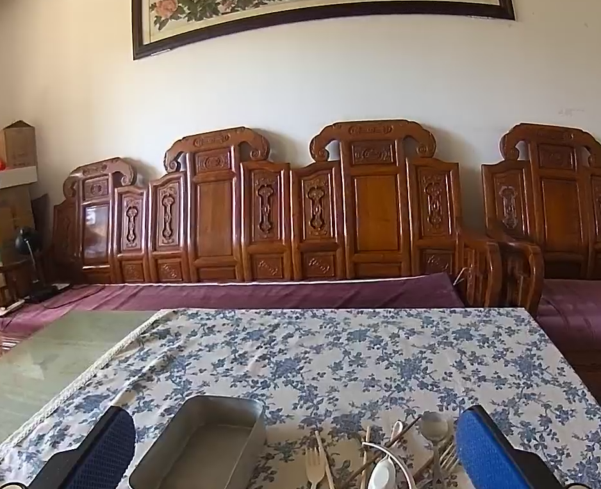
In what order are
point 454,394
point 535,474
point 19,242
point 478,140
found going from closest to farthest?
point 535,474, point 454,394, point 478,140, point 19,242

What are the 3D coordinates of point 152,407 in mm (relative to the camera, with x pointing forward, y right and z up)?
(600, -255, -271)

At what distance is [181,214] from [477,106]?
4.613 ft

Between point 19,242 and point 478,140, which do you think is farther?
point 19,242

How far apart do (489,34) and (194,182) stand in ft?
4.922

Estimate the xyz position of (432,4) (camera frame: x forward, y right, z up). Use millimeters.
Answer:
(1432, 564, 1068)

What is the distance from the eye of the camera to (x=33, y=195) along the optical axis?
2.061 meters

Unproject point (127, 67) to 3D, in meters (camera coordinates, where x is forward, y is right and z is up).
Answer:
(1.793, -0.892, 0.959)

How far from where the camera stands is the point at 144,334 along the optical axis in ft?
2.975

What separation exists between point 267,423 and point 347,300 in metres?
0.825

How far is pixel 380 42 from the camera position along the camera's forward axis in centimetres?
153.7

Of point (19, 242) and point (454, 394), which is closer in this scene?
point (454, 394)

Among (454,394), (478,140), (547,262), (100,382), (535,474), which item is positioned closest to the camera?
(535,474)

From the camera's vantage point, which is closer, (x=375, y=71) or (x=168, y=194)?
(x=375, y=71)

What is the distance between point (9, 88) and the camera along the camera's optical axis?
1.980 metres

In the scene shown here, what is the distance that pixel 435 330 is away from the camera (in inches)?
32.26

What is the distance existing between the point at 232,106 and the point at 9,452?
5.274 feet

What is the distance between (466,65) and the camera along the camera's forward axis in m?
1.474

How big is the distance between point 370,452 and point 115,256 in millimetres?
1760

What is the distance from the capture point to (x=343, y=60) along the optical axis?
1.587 metres

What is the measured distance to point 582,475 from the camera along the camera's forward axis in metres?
0.342

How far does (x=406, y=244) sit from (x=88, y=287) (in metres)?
1.556

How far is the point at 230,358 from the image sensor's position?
763 millimetres
